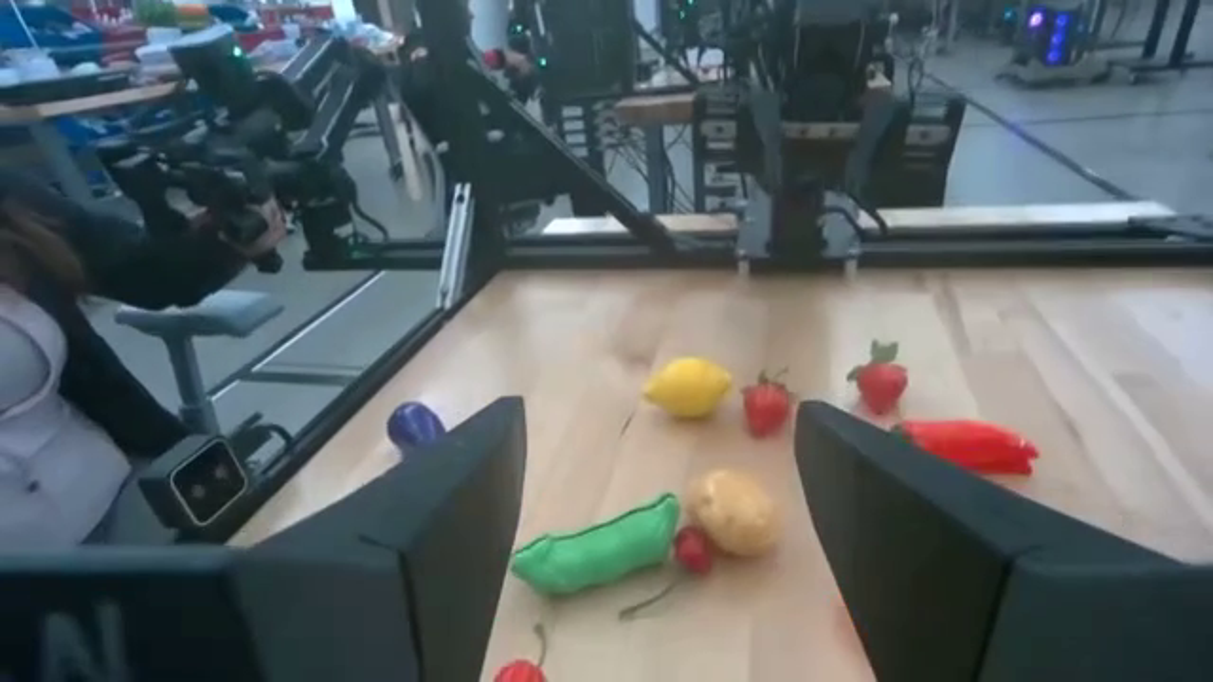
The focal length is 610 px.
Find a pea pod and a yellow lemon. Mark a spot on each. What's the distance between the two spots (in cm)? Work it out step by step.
Pea pod: pixel (571, 561), depth ≈ 31.4 cm
Yellow lemon: pixel (688, 387), depth ≈ 43.2 cm
Difference across the image ≈ 11.1 cm
Depth difference = 43.2 − 31.4 = 11.8 cm
Distance = √(difference across the image² + depth difference²) = √(11.1² + 11.8²) = 16.2 cm
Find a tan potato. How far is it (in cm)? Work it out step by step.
Pixel: (730, 504)
Opposite edges: (701, 475), (769, 549)
Apparent size = √((769 − 701)² + (549 − 475)²) = 100 px
Real size ≈ 5.2 cm
Distance = focal length × real size / apparent size = 610 × 5.2 / 100 = 31.7 cm
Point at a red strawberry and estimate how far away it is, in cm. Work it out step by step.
Pixel: (882, 379)
Opposite edges: (865, 364), (903, 392)
Apparent size = √((903 − 865)² + (392 − 364)²) = 47 px
Real size ≈ 3.1 cm
Distance = focal length × real size / apparent size = 610 × 3.1 / 47 = 40.2 cm
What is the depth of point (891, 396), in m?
0.424
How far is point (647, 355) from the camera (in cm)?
53.9
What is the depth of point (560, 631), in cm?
30.7
